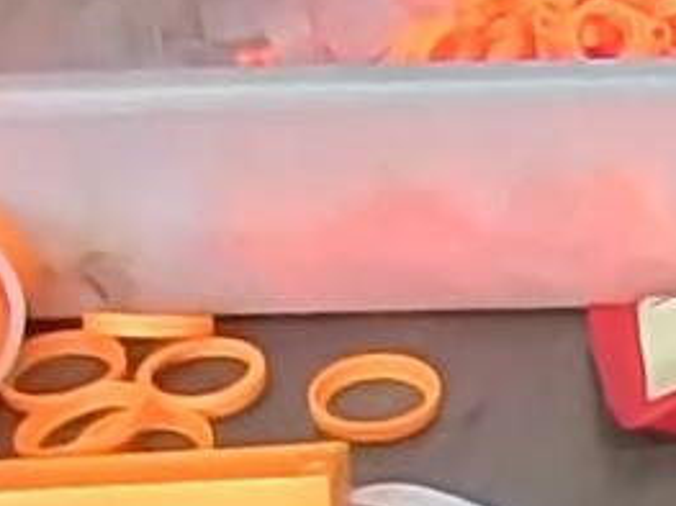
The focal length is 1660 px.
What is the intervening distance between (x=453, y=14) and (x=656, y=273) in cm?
13.6

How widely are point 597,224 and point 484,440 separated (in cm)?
6.7

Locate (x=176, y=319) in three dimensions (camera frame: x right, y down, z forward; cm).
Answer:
(-4.4, 1.9, 46.9)

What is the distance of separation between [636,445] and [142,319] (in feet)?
0.466

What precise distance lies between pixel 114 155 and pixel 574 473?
144 mm

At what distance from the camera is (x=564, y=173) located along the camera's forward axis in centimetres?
42.9

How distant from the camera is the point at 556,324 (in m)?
0.476

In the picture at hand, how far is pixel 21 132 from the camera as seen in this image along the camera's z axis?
17.29 inches

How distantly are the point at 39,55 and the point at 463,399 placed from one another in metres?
0.213

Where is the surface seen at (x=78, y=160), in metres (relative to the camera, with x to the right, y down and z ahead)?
(-0.066, -0.024, 0.445)

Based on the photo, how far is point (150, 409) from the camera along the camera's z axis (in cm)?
44.7

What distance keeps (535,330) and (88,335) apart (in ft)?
0.412

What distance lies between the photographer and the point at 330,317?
0.486 m

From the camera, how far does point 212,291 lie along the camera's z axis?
0.487m

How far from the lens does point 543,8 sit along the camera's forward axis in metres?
0.541

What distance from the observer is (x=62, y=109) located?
0.427m

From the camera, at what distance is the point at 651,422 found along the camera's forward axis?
410mm

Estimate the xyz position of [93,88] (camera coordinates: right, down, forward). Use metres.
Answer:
(-0.060, -0.041, 0.427)
